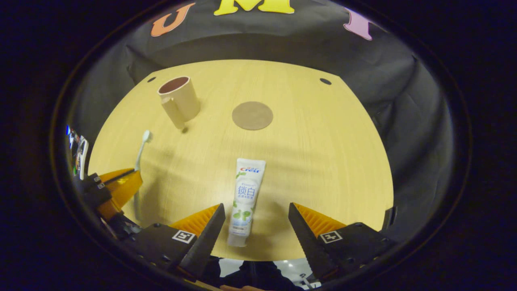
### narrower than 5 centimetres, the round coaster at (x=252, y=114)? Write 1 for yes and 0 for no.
0

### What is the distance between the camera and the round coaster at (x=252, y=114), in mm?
288 millimetres

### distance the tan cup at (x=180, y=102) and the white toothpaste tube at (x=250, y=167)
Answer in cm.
20.2 centimetres

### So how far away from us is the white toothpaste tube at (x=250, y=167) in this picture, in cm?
21.0 centimetres

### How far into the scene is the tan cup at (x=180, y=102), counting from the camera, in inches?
8.3 inches

